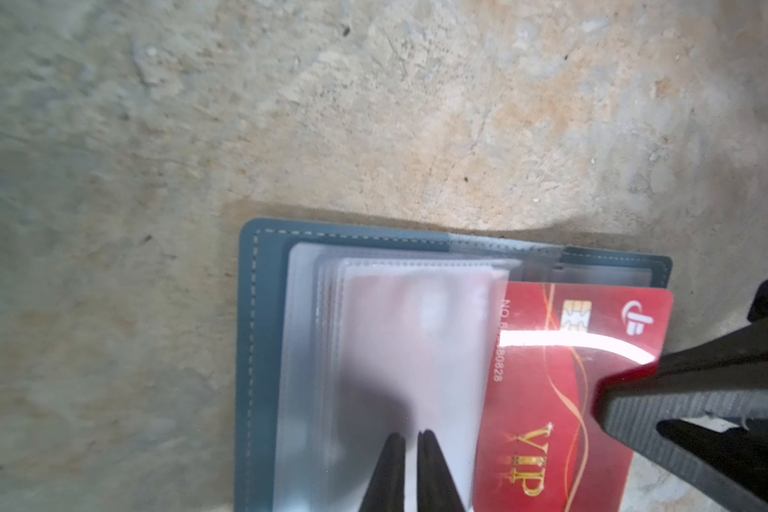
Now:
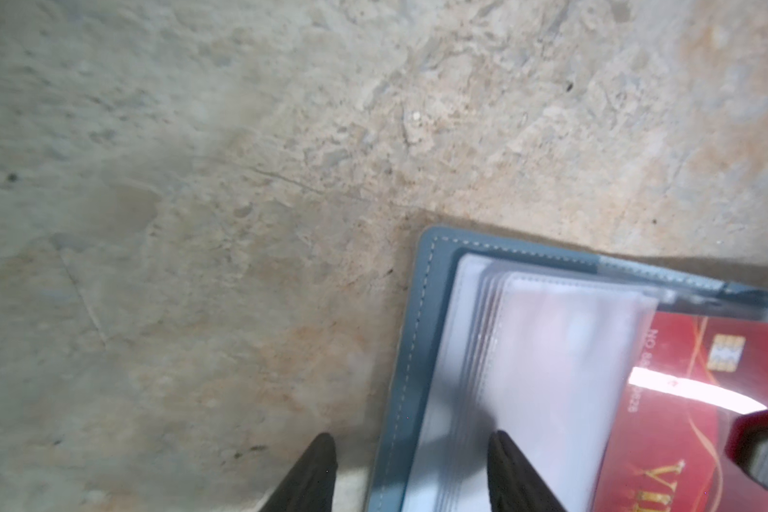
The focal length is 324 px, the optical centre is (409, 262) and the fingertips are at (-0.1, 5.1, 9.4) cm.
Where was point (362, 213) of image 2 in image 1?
[93, 167]
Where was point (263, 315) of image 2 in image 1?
out of view
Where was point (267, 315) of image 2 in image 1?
out of view
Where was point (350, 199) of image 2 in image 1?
[72, 149]
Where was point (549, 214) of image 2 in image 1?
[344, 170]
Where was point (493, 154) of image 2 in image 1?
[264, 101]
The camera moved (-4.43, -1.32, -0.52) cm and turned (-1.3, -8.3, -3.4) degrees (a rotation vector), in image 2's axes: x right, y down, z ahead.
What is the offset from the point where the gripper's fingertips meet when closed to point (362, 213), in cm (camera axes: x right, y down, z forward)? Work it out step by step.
In image 1: (93, 167)
Lens distortion: small
With the camera's turn undone = (93, 167) rotated by (1.3, 8.3, 3.4) degrees = (177, 155)
Parallax in x = 177 - 362 = -185 px
Pixels from centre = 177 - 409 = -232 px
Depth = (focal length × move right - pixels from centre × move ahead) / parallax = (324 × (-4.43) - (-232) × (-0.52)) / (-185) = (-1435.32 - 120.64) / (-185) = -1555.96 / (-185) = 8.4 cm
Right of the camera = (x - centre x) × depth / focal length = (362 - 409) × 8.4 / 324 = -1.2 cm
Down from the camera = (y - centre y) × depth / focal length = (213 - 262) × 8.4 / 324 = -1.3 cm
From the fingertips = (right, down, depth) - fingertips = (-1.2, -1.3, 8.4) - (-0.1, 5.1, 9.4) = (-1.1, -6.4, -1.0) cm
Between the fingers? no
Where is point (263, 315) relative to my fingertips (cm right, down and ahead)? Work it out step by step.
In image 1: out of view, so can't triangulate
Estimated depth ≈ 8.5 cm
Right of the camera = (x - centre x) × depth / focal length = (263 - 409) × 8.5 / 324 = -3.8 cm
Down from the camera = (y - centre y) × depth / focal length = (315 - 262) × 8.5 / 324 = 1.4 cm
From the fingertips = (right, down, depth) - fingertips = (-3.8, 1.4, 8.5) - (-0.1, 5.1, 9.4) = (-3.7, -3.7, -0.9) cm
Between the fingers? no
